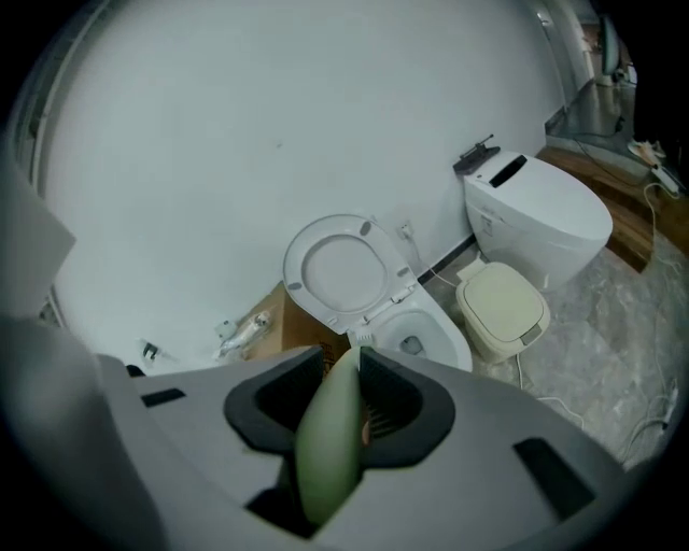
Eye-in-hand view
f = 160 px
Operator: Tell me the distance from the viewpoint to the point at 378,132.
Robot: 481 mm
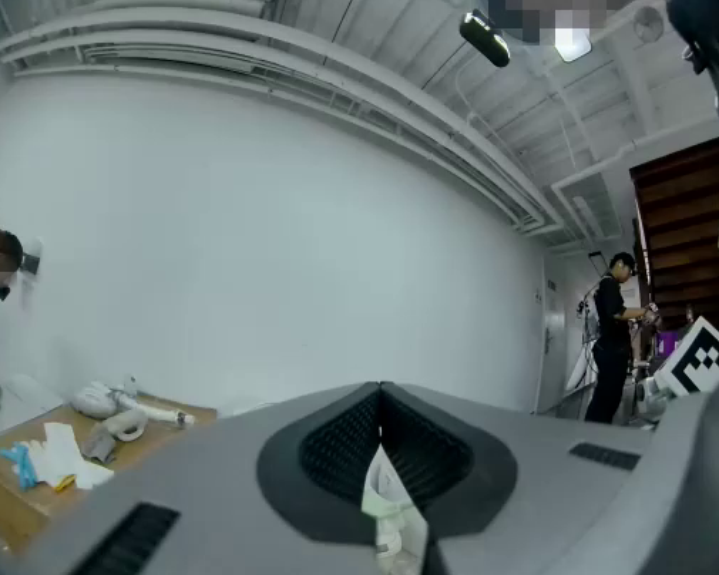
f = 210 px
Operator: Tell me the distance from the viewpoint to the point at 496,303.
Robot: 1804 mm
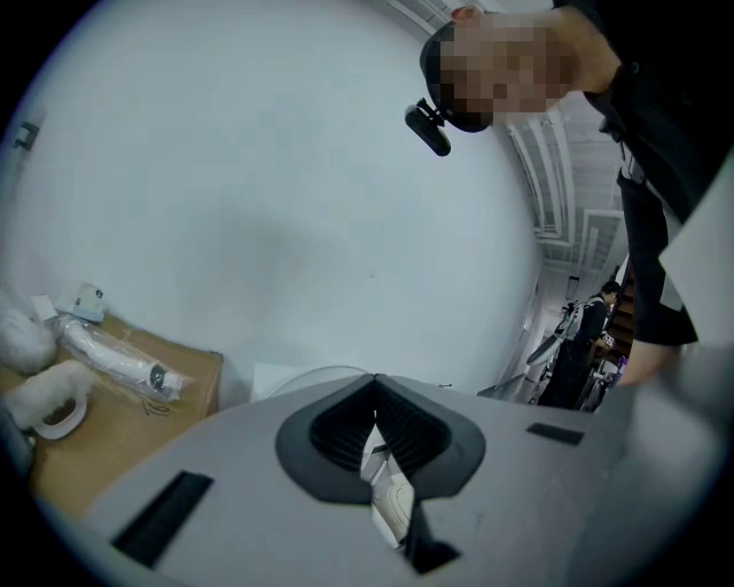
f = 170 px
Operator: Tell me the distance from the viewpoint to the point at 509,169.
Robot: 1082 mm
